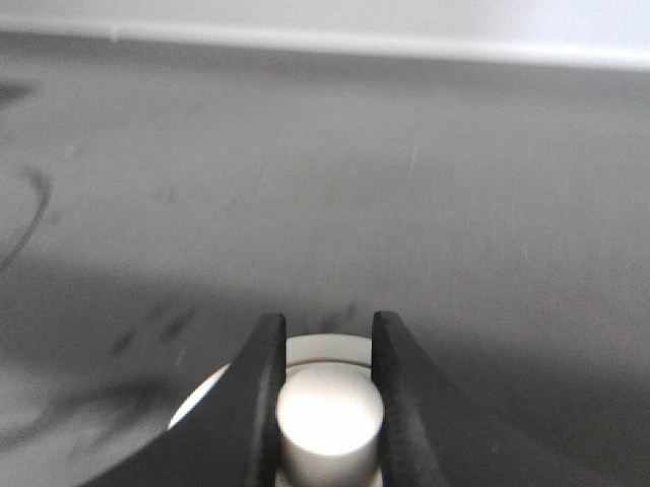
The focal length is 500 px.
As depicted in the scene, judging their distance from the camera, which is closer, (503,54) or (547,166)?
(547,166)

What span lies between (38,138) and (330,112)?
279 mm

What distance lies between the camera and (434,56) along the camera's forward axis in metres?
0.65

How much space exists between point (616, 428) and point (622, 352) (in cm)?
4.8

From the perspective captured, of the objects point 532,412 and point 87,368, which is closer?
point 532,412

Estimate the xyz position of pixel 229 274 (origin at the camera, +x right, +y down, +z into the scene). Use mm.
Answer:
(-57, 29, 305)

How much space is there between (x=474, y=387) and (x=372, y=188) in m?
0.19

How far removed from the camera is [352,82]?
22.81 inches

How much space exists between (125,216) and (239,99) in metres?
0.23

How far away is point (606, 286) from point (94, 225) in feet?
1.08

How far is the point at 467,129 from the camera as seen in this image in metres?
0.47

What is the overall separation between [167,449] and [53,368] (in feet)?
0.72

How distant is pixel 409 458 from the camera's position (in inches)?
2.53

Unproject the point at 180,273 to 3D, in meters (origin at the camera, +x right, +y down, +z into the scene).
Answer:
(-0.087, 0.028, 0.307)

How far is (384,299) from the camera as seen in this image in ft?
0.94

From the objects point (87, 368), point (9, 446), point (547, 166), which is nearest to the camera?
point (9, 446)

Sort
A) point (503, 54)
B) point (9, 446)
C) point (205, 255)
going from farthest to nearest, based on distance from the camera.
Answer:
point (503, 54) → point (205, 255) → point (9, 446)

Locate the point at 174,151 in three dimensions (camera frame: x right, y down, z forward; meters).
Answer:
(-0.132, -0.067, 0.444)

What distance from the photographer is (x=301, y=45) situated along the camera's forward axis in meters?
0.71

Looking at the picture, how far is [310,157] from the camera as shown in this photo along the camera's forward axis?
42.9cm

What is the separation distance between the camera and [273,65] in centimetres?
63.5

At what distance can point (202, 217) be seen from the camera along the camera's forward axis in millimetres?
357
